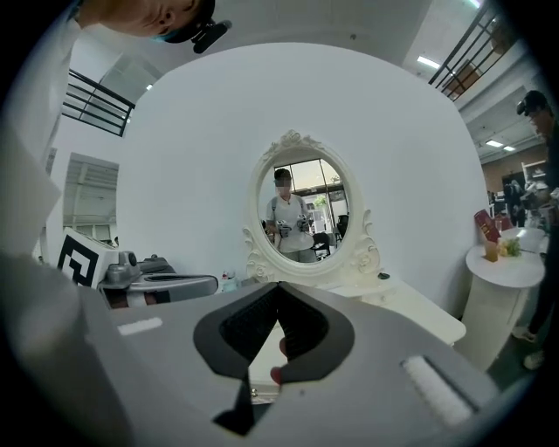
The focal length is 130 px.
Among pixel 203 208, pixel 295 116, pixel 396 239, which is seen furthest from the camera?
pixel 203 208

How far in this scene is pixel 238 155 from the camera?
66.5 centimetres

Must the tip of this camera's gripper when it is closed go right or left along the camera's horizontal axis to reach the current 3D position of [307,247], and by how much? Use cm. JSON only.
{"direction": "right", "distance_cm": 14.8}

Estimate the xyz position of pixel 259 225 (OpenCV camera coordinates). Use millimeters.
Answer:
(-99, 32, 658)

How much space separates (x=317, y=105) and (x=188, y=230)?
1.07 metres

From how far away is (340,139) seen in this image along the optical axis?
564 mm

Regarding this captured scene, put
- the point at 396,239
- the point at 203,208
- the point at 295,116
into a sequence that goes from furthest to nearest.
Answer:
the point at 203,208
the point at 295,116
the point at 396,239

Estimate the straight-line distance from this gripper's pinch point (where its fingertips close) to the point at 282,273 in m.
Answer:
0.56

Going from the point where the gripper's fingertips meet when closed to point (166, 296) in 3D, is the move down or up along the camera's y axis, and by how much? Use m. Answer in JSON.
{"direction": "down", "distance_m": 0.024}

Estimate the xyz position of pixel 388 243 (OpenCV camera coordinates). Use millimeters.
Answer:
(516, 114, 520)

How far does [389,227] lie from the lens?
0.52 meters

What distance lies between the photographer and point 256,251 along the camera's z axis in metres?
0.64

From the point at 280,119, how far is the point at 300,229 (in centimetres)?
60.3

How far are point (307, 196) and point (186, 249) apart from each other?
0.81m

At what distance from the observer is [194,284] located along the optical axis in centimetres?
12.3

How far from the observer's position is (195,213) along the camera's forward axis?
73.0 cm

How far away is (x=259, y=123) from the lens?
642mm

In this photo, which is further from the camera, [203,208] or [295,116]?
[203,208]

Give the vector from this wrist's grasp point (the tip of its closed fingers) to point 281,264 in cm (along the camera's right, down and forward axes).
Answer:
(1.7, 16.5, 50.3)

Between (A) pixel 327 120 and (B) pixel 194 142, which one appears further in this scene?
(B) pixel 194 142

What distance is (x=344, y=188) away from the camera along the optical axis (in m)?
0.59

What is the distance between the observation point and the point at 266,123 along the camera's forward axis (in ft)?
2.08

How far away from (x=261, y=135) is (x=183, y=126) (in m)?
0.73

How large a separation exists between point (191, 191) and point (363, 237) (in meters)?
0.99

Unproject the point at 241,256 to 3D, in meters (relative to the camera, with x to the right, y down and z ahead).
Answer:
(-0.200, 0.195, 0.667)

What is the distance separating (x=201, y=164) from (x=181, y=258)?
0.64 m
